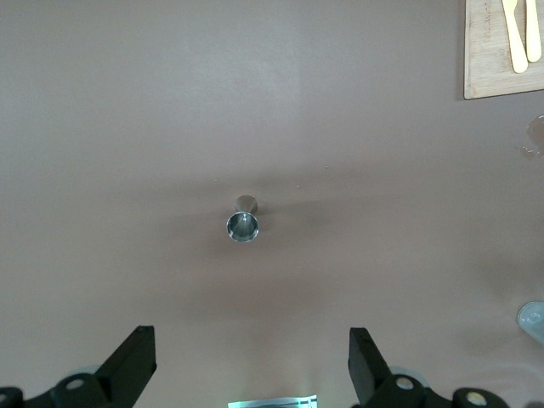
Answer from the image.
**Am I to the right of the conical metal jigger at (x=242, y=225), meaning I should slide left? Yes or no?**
yes

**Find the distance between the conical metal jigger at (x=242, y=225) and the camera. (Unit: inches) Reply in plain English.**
About 19.6 inches.

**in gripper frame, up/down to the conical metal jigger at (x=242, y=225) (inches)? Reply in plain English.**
A correction of 0.2 inches up.

